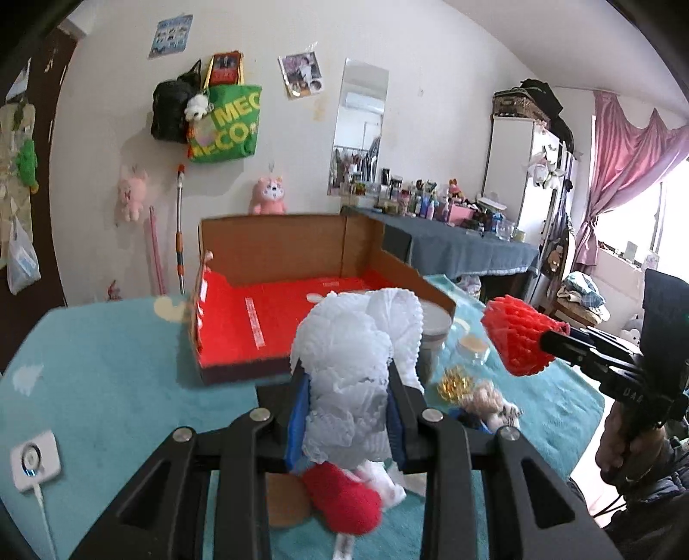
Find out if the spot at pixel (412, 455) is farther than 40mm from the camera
Yes.
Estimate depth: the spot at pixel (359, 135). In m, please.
1.324m.
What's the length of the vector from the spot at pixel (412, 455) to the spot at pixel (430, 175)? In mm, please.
1897mm.
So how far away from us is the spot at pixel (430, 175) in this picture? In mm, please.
1627mm.
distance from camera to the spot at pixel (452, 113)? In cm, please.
144.1cm.
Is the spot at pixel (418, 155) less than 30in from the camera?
No.
